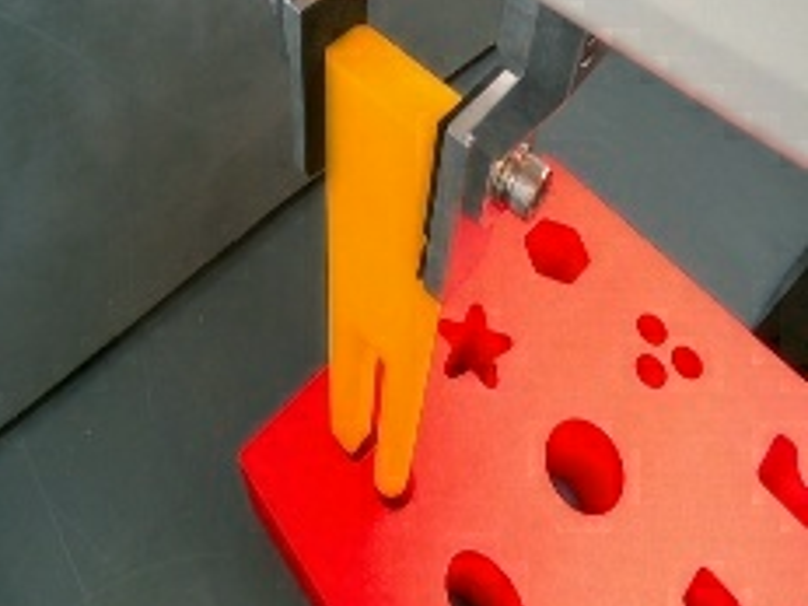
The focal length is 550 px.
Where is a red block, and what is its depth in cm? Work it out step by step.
Location: (578, 516)
Endpoints: (243, 462), (795, 462)
Size in the image = 795 - 243 = 552 px
True size ≈ 26.1 cm
Distance = focal length * true size / size in the image = 550 * 26.1 / 552 = 26.0 cm
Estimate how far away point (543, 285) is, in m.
0.30
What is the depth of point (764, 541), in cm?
23.6
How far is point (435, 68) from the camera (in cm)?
44.3
